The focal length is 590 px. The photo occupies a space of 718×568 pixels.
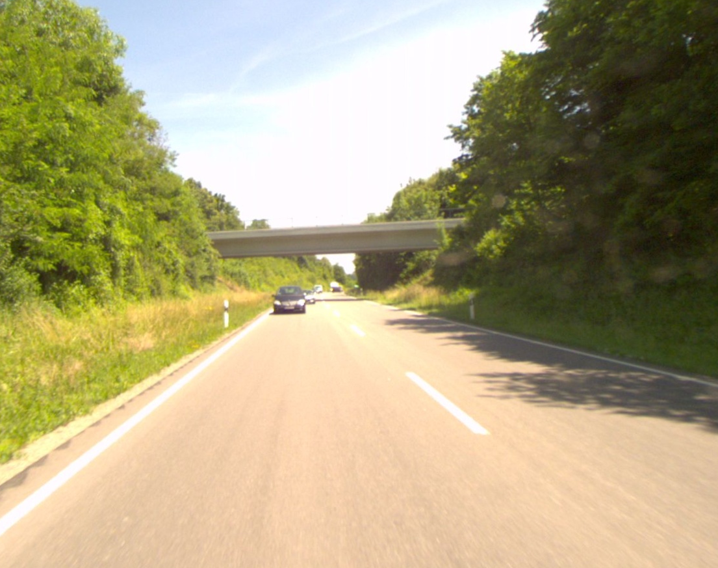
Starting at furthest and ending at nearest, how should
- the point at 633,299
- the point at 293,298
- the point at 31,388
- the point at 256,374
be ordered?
the point at 293,298
the point at 633,299
the point at 256,374
the point at 31,388

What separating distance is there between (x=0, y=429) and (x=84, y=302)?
12.5 metres

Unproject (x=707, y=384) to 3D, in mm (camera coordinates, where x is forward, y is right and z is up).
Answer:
(9735, 5262, -1556)

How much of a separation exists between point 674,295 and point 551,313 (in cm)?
582

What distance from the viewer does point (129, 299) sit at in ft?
82.7

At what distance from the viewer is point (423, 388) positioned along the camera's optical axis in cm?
951

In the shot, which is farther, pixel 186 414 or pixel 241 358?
pixel 241 358

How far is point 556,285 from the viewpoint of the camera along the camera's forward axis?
26865 millimetres

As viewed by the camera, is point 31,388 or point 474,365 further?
point 474,365

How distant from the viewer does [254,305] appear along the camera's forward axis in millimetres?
40563

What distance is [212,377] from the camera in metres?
10.8

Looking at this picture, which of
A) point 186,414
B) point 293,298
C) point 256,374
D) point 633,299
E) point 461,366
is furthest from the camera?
point 293,298

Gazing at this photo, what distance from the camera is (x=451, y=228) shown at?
181 feet

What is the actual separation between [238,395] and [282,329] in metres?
13.0

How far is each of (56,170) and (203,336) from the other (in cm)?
704

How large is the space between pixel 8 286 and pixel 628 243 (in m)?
19.5

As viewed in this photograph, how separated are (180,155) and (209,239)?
15.0 m

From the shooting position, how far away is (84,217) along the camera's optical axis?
57.9 feet

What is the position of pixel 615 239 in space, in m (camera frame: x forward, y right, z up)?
(22.45, 9.00, 1.58)

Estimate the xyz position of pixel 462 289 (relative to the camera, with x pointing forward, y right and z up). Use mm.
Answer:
(39682, 6377, -367)

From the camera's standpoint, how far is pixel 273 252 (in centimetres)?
5913

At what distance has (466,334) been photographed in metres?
18.8

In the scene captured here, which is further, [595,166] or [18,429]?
[595,166]
